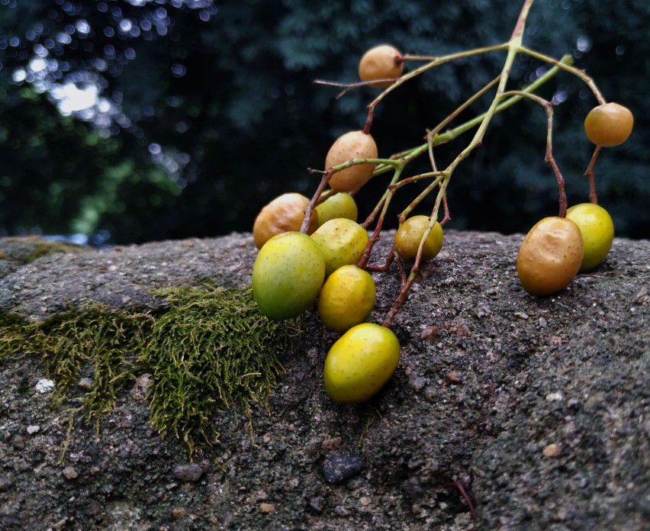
Prompt: Grasp planning: width of the ripe yellow fruit seen at x=287, y=275 in inches?
Response: 0.5 inches

Prompt: How long is the yellow berry seen at x=361, y=362 in reality in inches?
Response: 0.6 inches

Prompt: How wide should I open the fingers to get around the yellow berry seen at x=361, y=362 in inches?
Response: 0.4 inches

